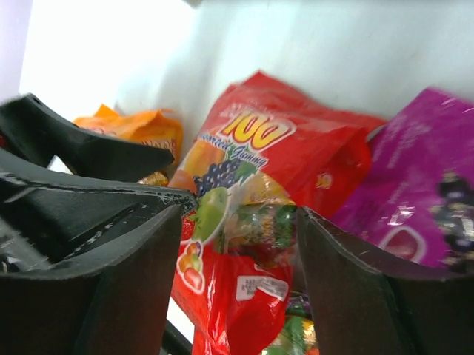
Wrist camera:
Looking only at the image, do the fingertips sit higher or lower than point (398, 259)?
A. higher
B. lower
A
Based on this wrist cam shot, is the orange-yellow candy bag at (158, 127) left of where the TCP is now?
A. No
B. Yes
B
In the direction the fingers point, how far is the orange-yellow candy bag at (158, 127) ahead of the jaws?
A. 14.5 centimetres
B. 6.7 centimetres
A
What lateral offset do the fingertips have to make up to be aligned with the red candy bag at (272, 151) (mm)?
Right by 20 millimetres
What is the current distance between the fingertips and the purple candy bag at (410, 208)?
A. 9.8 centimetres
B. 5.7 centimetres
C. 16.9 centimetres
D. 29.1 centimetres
A
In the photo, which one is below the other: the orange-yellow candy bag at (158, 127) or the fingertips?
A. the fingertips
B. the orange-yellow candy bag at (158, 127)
A
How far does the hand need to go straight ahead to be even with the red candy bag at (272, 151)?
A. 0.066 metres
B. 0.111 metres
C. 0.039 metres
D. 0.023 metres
C
